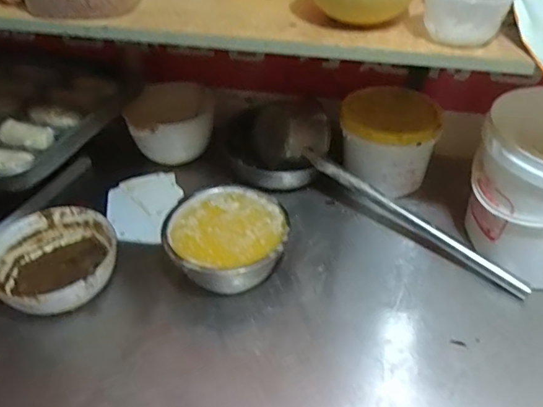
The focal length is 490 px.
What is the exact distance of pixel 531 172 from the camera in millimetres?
644

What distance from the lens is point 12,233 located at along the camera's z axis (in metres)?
0.80

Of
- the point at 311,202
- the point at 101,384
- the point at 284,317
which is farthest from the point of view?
the point at 311,202

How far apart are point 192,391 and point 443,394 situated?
0.33 meters

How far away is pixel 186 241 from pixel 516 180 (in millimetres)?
485

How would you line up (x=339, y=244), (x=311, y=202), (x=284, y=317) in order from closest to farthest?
(x=284, y=317) < (x=339, y=244) < (x=311, y=202)

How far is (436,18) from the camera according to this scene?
1.843ft

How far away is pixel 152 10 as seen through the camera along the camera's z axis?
28.81 inches

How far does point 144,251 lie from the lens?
85.3cm

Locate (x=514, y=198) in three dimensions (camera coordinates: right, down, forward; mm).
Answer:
(350, -8, 681)

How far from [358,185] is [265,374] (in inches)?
14.67

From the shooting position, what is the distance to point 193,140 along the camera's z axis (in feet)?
3.30

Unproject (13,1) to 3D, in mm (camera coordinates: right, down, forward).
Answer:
(-380, -298, 749)

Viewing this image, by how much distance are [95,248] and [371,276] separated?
453 mm

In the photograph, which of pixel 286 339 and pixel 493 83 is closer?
pixel 286 339

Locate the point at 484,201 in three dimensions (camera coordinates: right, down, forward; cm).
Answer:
(33.6, -0.2, 74.9)

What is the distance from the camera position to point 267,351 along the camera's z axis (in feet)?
2.28

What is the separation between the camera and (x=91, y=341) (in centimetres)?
71.7

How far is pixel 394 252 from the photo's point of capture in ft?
2.75

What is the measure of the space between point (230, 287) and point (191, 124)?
14.78 inches

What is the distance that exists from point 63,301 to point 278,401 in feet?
1.07

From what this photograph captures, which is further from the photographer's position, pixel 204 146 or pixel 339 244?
pixel 204 146
